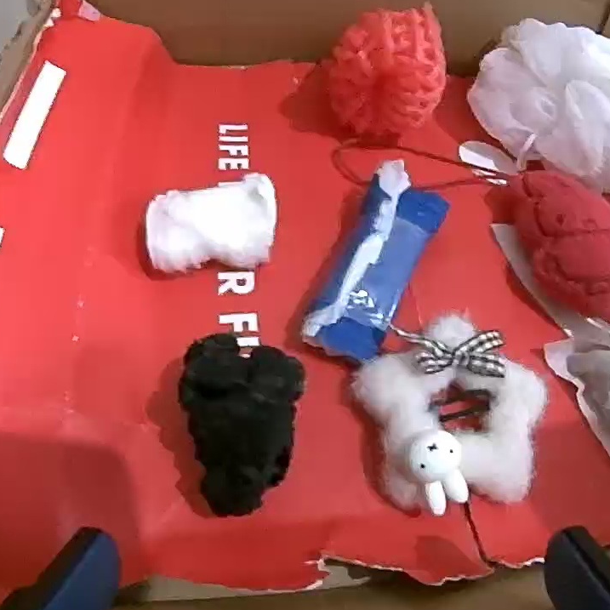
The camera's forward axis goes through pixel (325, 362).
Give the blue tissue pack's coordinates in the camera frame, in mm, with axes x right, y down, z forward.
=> (15, -37, 165)
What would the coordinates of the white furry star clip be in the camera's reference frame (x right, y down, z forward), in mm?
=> (35, 11, 150)
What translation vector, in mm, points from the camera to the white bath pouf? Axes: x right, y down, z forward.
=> (107, -126, 186)
